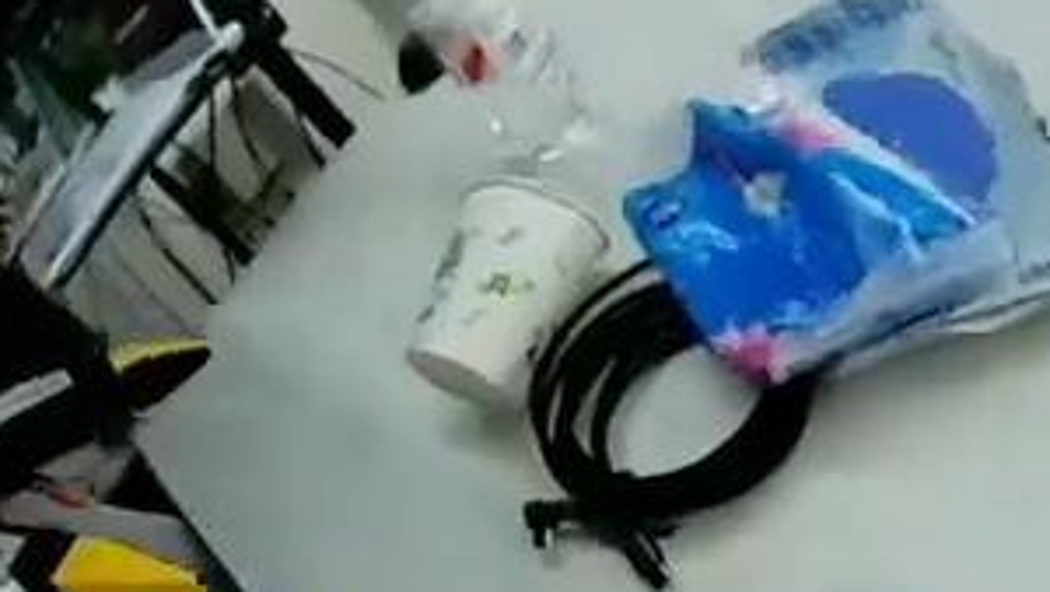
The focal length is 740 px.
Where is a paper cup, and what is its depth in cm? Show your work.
Position in the image: (523, 257)
Edges: (442, 262), (558, 320)
Size in pixels = √((558 - 442)² + (320 - 262)²) = 130 px
Physical size ≈ 5.3 cm
Distance = focal length · physical size / size in pixels = 740 · 5.3 / 130 = 30.2 cm
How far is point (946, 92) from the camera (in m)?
0.29
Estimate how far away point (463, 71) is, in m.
0.38
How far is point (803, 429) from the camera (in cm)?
23.5
